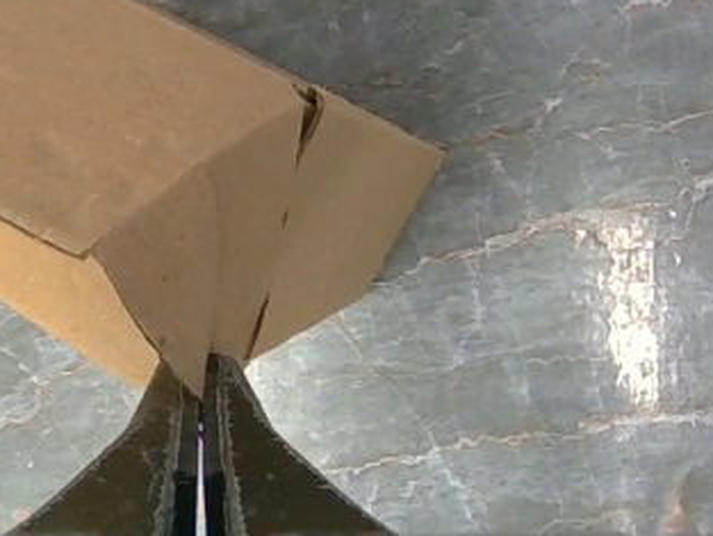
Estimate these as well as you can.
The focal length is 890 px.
Input: please estimate depth for the spot at [80, 199]
Roughly is fine.
Output: 13 cm
Input: please estimate depth for the spot at [538, 90]
Roughly is fine.
Output: 32 cm
Input: please estimate depth for the spot at [702, 327]
Roughly is fine.
Output: 32 cm
Input: please estimate depth for the spot at [431, 42]
Roughly is fine.
Output: 32 cm
